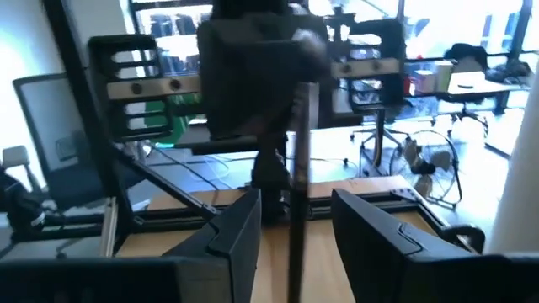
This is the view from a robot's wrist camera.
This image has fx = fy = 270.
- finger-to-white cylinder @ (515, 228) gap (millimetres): 191
